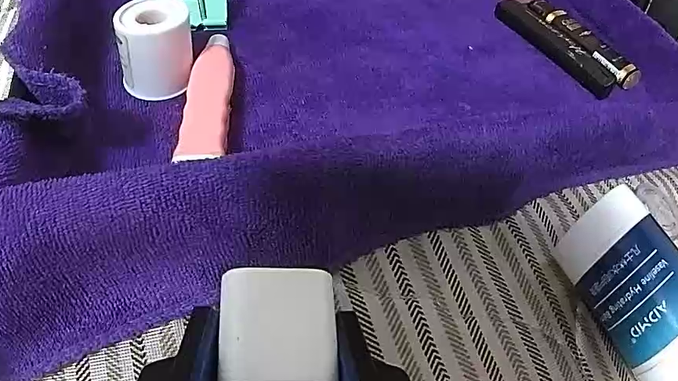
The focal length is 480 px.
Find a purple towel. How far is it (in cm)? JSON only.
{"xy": [389, 113], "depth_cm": 17.9}
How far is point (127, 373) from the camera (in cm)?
11.6
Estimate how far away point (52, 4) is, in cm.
17.1
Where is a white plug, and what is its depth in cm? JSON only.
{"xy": [276, 317], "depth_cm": 10.5}
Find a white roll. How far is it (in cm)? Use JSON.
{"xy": [154, 31], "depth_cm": 15.6}
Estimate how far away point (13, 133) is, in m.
0.115
